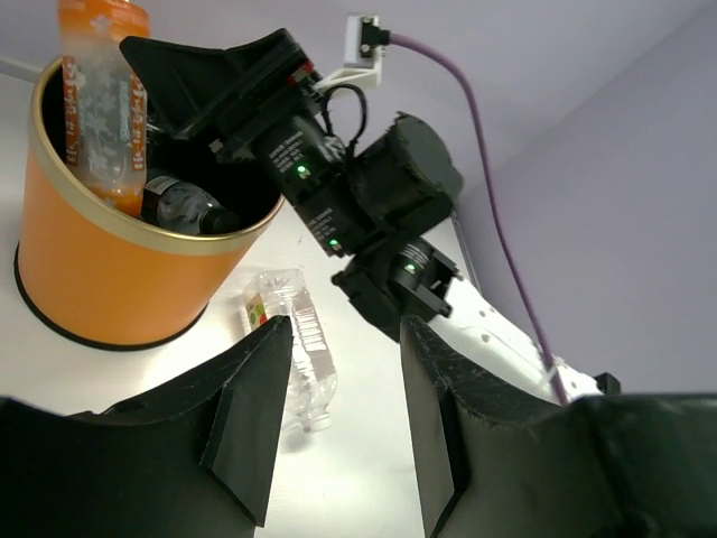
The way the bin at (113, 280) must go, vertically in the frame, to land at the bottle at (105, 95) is up.
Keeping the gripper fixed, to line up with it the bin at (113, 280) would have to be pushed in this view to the right.
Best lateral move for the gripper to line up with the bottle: left.
